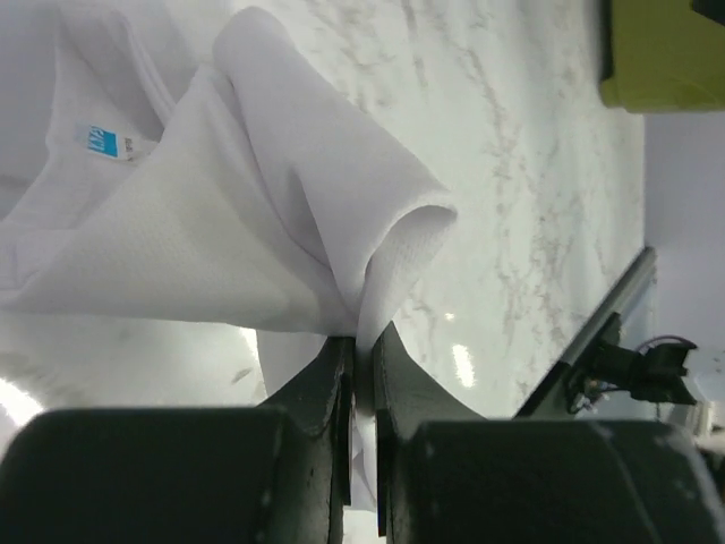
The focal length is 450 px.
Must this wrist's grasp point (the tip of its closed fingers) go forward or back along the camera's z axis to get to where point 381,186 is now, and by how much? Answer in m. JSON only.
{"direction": "back", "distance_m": 0.027}

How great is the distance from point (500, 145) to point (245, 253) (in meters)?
0.37

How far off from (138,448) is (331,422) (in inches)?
1.74

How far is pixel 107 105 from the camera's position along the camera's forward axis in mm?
212

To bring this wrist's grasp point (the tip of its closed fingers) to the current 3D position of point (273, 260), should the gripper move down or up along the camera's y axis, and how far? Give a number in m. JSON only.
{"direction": "up", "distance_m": 0.023}

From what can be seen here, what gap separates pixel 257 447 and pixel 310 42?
0.998 feet

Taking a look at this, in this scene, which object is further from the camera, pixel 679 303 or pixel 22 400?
pixel 679 303

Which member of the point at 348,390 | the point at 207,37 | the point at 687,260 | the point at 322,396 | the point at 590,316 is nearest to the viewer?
the point at 322,396

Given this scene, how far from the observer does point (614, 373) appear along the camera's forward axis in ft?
2.27

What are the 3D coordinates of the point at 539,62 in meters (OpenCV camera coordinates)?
(0.187, -0.231, 0.483)

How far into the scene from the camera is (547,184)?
1.770 feet

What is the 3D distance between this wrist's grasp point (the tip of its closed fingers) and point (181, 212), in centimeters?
7.5

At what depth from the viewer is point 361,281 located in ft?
0.41

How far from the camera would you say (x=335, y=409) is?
83 mm

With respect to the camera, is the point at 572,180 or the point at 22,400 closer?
the point at 22,400

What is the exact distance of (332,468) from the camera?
0.08m

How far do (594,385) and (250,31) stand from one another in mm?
747

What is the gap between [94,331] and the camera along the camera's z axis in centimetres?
23.5

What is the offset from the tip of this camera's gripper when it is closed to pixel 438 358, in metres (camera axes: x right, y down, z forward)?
(0.072, 0.067, 0.301)

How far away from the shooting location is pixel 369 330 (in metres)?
0.12

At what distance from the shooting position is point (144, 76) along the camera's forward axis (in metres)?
0.21

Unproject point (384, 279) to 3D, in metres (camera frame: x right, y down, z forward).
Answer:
(0.004, 0.002, 0.124)

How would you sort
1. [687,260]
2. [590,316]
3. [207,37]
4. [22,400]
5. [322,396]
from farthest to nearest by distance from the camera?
[687,260], [590,316], [207,37], [22,400], [322,396]

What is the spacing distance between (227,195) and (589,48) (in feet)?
1.88

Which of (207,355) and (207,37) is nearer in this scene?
(207,37)

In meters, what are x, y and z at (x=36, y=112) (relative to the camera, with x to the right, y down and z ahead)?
(-0.153, -0.074, 0.203)

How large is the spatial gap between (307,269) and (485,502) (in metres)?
0.12
